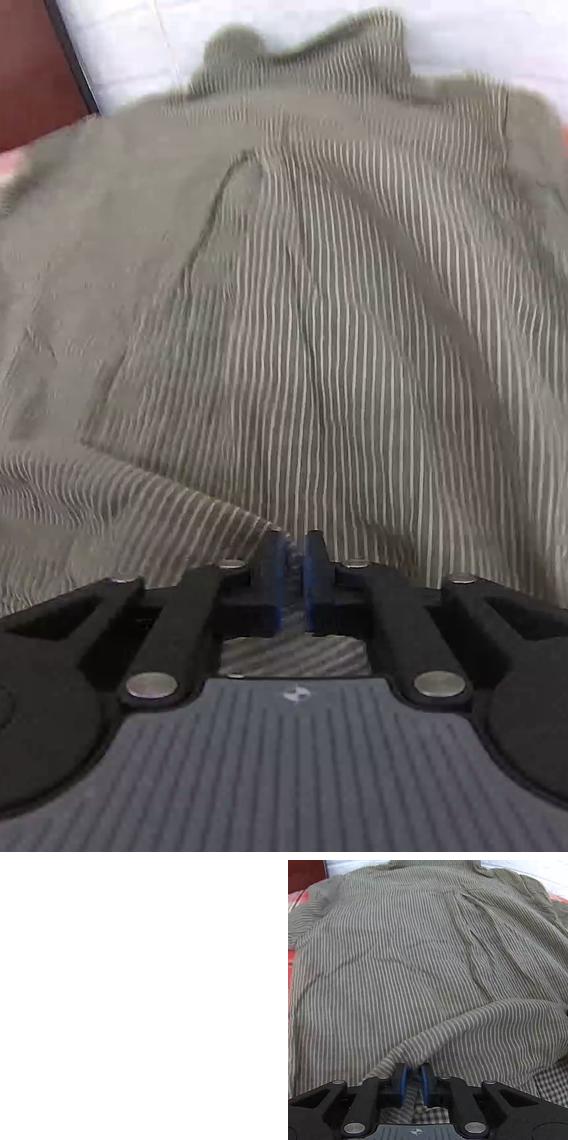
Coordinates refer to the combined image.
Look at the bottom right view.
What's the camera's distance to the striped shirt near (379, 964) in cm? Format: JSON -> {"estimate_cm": 20.2}
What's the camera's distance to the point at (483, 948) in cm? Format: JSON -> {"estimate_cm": 22.4}
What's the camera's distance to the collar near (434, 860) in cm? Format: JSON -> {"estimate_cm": 34.5}
